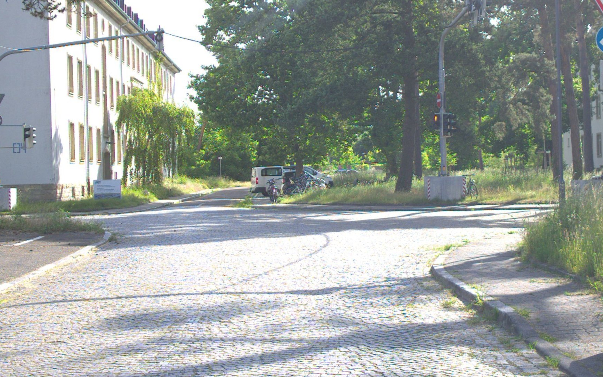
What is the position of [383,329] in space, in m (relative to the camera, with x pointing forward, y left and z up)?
(11.55, -0.79, -1.36)

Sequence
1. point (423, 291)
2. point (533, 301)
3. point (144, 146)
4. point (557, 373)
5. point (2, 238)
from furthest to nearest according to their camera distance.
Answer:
point (144, 146) > point (2, 238) > point (423, 291) > point (533, 301) > point (557, 373)

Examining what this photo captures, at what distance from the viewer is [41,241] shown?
2610cm

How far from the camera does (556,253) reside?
53.7ft

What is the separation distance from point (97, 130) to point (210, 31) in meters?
8.37

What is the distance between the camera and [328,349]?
1023cm

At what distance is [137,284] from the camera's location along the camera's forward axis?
1640 cm

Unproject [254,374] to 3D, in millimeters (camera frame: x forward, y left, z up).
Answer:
(8847, 352, -1372)

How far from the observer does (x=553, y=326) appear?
11036mm

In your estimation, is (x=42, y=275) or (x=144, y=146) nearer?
(x=42, y=275)

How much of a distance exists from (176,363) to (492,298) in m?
4.49

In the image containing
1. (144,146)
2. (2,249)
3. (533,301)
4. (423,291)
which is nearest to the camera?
(533,301)

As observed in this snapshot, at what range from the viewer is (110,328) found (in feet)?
38.5

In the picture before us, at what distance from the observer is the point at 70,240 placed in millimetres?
26605

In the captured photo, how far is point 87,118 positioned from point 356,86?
19725 millimetres

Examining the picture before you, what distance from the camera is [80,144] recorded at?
6104cm

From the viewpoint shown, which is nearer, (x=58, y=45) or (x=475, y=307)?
(x=475, y=307)

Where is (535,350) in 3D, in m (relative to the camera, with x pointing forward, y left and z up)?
(10.34, -2.03, -1.39)

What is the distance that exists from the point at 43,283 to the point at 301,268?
3.94m

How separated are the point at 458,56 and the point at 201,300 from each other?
116 feet

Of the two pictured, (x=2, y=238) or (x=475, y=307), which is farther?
(x=2, y=238)

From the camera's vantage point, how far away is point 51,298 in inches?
592

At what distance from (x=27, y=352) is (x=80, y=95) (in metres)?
52.1
